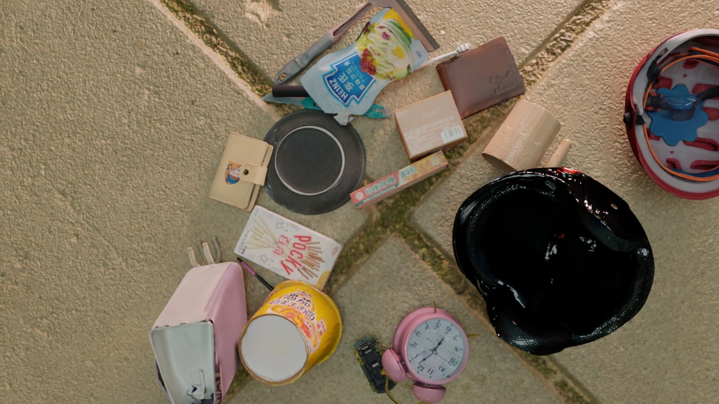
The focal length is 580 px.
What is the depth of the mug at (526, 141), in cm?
90.9
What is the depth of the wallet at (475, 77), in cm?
93.8
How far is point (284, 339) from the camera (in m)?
0.810
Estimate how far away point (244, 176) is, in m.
0.925
